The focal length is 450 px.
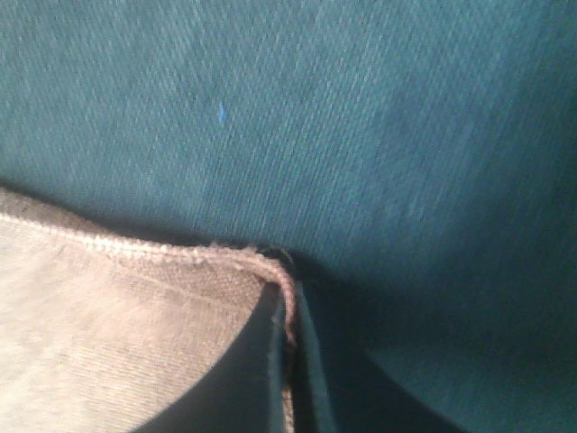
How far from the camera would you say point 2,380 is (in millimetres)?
133

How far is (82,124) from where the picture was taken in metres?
0.127

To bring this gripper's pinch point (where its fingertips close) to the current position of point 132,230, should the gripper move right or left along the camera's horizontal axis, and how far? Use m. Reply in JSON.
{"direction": "left", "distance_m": 0.044}

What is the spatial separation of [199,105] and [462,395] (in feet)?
0.327

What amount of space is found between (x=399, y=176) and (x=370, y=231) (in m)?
0.016

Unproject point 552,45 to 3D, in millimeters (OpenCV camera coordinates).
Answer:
(59, -35, 101)

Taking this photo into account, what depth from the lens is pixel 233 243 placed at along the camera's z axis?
0.122 m

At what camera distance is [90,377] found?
128mm

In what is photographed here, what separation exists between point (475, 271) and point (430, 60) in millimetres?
51

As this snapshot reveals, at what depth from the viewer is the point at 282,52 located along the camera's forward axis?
0.372 ft

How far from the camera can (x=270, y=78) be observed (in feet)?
0.376

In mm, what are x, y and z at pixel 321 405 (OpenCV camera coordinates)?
(5, 30, 67)

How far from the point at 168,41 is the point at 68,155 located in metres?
0.043

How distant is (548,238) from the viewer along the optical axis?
0.347 feet

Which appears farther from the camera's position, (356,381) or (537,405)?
(537,405)

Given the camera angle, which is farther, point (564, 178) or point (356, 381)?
point (564, 178)

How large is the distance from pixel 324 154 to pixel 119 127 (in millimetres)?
57

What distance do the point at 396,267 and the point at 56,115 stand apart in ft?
0.335

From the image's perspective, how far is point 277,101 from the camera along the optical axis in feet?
0.378

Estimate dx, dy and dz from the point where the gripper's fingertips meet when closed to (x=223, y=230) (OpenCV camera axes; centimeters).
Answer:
(-1.8, -2.3, 0.1)

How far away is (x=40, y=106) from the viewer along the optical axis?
5.08 inches

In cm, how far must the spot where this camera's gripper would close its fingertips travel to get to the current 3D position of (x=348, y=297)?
1.7

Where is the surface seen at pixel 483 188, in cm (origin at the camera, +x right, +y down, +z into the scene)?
(4.6, -0.3, 10.8)
